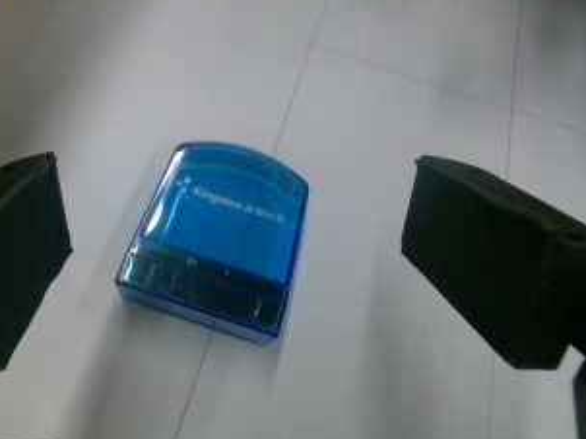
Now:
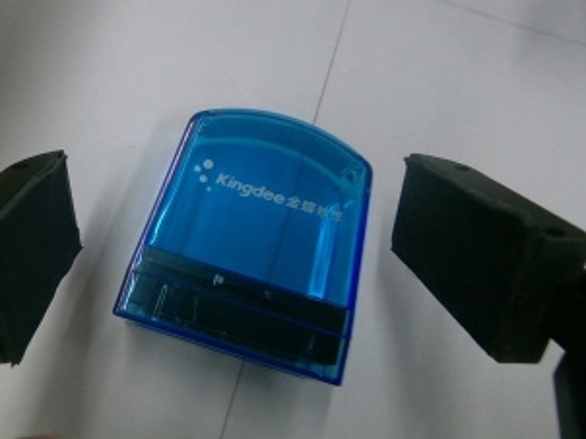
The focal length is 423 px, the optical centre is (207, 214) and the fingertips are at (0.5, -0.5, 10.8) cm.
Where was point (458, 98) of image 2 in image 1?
[387, 137]
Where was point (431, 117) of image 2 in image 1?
[365, 151]
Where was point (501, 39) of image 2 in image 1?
[421, 95]
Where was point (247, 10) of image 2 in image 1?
[222, 69]
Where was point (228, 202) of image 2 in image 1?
[202, 207]
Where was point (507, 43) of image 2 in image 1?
[425, 98]
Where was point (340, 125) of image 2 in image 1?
[293, 156]
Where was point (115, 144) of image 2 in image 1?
[118, 168]
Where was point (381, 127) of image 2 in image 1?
[325, 158]
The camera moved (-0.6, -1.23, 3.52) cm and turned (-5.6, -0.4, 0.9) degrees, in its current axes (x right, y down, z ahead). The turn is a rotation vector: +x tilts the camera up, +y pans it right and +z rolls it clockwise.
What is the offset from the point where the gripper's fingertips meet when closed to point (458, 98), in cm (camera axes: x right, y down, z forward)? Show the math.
In image 1: (387, 137)
Lens distortion: small
Without the rotation = (387, 137) rotated by (5.6, 0.4, -0.9) degrees = (393, 90)
Shift in x = 393 − 458 = -65 px
Pixels from centre = 393 − 207 = 186 px
Depth = (focal length × move right − pixels from centre × move ahead) / shift = (423 × (-0.6) − 186 × 3.52) / (-65) = (-253.8 − 654.72) / (-65) = -908.52 / (-65) = 14.0 cm
Right of the camera = (x − centre x) × depth / focal length = (458 − 207) × 14.0 / 423 = 8.3 cm
Down from the camera = (y − centre y) × depth / focal length = (98 − 214) × 14.0 / 423 = -3.8 cm
Offset = (right, down, depth) − fingertips = (8.3, -3.8, 14.0) − (0.5, -0.5, 10.8) = (7.8, -3.3, 3.2) cm
Between the fingers? no
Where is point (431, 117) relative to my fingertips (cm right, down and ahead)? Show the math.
In image 1: (365, 151)
Lens distortion: small
Without the rotation = (365, 151) rotated by (5.6, 0.4, -0.9) degrees = (370, 105)
Shift in x = 370 − 431 = -61 px
Pixels from centre = 370 − 207 = 163 px
Depth = (focal length × move right − pixels from centre × move ahead) / shift = (423 × (-0.6) − 163 × 3.52) / (-61) = (-253.8 − 573.76) / (-61) = -827.56 / (-61) = 13.6 cm
Right of the camera = (x − centre x) × depth / focal length = (431 − 207) × 13.6 / 423 = 7.2 cm
Down from the camera = (y − centre y) × depth / focal length = (117 − 214) × 13.6 / 423 = -3.1 cm
Offset = (right, down, depth) − fingertips = (7.2, -3.1, 13.6) − (0.5, -0.5, 10.8) = (6.7, -2.6, 2.8) cm
Between the fingers? no
